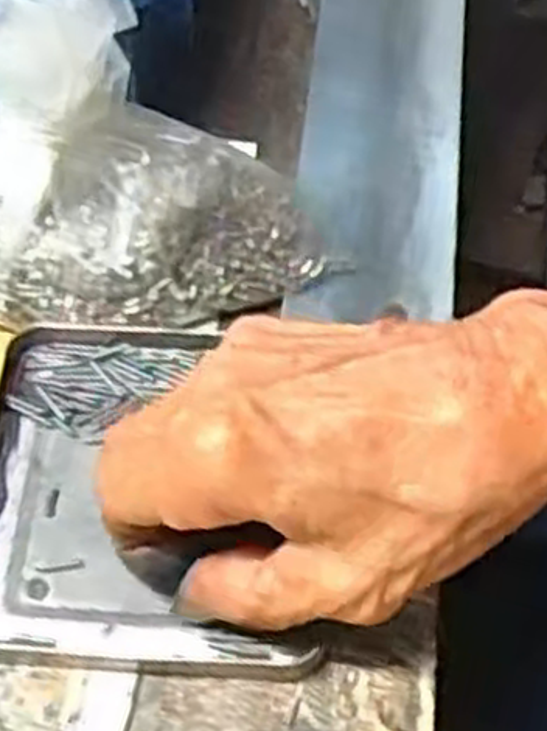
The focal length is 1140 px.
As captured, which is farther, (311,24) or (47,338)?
(311,24)

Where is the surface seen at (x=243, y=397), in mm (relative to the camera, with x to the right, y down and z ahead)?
(-6, 7, 240)

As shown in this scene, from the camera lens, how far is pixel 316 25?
0.422 m

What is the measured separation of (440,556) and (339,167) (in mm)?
173

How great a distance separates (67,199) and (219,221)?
1.83 inches

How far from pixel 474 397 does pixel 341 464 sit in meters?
0.031

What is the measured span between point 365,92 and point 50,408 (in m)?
0.162

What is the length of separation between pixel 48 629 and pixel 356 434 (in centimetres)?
10.8

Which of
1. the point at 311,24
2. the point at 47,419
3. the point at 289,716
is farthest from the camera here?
the point at 311,24

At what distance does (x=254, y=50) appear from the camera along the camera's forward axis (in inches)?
16.42

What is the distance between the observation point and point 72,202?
323mm

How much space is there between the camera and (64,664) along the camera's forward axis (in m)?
0.286

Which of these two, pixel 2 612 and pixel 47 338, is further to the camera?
pixel 47 338

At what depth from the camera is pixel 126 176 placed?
1.040 feet

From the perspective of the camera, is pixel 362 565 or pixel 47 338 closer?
pixel 362 565

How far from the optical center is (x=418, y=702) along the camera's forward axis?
28.0cm

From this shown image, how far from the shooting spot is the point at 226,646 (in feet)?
0.941

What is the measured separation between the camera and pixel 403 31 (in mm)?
419

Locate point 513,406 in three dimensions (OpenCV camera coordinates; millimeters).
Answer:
(49, 8, 235)

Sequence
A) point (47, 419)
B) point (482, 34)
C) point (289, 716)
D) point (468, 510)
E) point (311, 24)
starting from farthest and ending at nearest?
1. point (482, 34)
2. point (311, 24)
3. point (47, 419)
4. point (289, 716)
5. point (468, 510)

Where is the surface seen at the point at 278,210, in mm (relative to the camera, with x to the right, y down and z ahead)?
(2, -47, 347)

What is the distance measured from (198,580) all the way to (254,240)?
11.4 centimetres

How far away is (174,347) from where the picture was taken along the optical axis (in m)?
0.338
